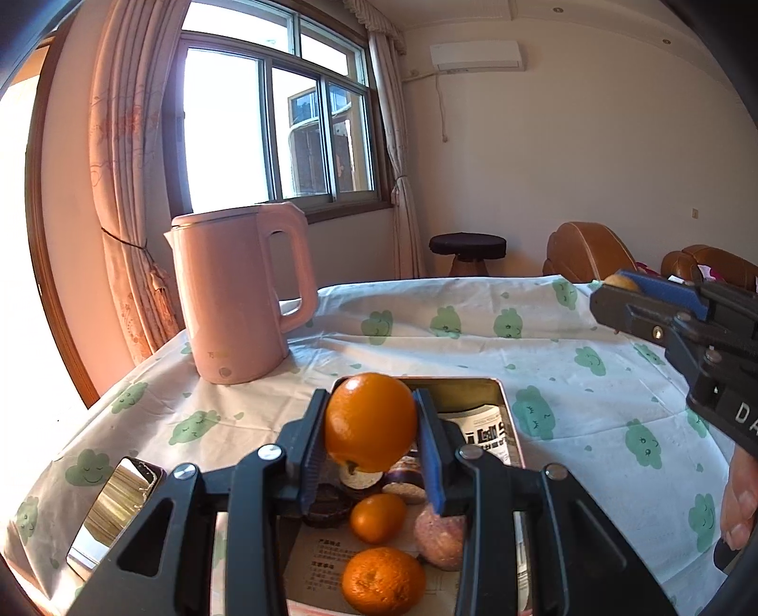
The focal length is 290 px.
| the tall pink plastic jug at (235, 321) vs the orange at (369, 420) farther | The tall pink plastic jug. |
| the orange at (369, 420) measured width | 0.033 m. |
